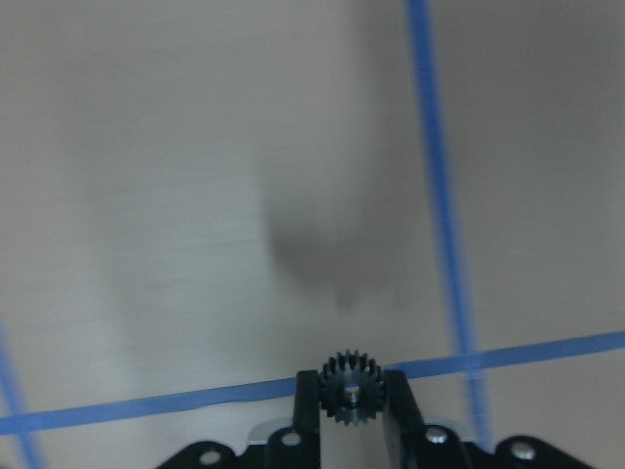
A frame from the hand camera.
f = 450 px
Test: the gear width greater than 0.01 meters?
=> yep
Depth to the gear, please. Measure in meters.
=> 0.150 meters
